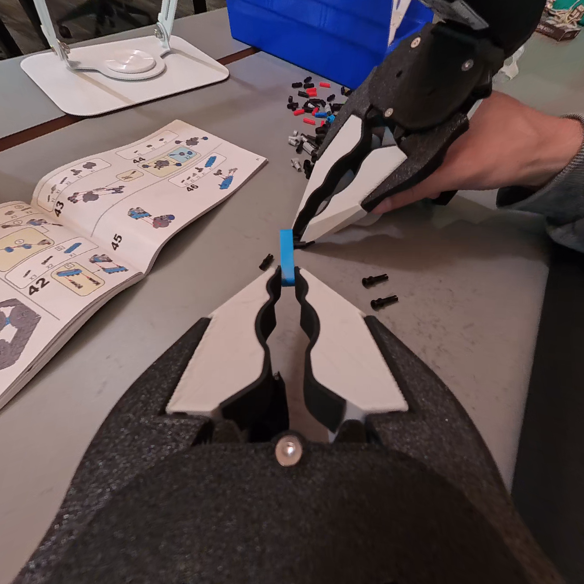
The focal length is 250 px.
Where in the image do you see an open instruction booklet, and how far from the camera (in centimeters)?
(132, 205), 20.7 centimeters

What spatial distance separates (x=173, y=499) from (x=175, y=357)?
0.132ft

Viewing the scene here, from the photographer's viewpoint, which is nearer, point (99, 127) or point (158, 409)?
point (158, 409)

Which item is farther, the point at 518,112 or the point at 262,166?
the point at 262,166

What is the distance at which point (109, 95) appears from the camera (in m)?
0.30

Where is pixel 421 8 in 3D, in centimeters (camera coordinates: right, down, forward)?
(21.6, -47.5, 41.0)

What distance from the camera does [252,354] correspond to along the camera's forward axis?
79 millimetres

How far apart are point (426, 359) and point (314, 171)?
175mm

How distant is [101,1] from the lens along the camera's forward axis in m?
1.60

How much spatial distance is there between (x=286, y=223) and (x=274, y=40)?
14.74 inches

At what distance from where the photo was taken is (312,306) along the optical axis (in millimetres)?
101

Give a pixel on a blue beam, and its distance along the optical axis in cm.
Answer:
(286, 259), 14.6 cm

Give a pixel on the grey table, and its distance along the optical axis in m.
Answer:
(442, 347), 0.191 m

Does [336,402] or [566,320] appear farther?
[566,320]

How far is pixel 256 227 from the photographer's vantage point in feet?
0.76

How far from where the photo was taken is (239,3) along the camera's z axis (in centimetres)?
38.2

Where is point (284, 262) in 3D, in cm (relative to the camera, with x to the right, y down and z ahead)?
(-0.4, -1.7, 14.5)

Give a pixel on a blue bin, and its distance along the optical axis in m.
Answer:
[303, 28], 0.360 m

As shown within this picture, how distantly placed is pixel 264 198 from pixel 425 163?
14.9 centimetres

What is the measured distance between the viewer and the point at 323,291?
4.34 inches

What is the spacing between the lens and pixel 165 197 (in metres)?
0.22
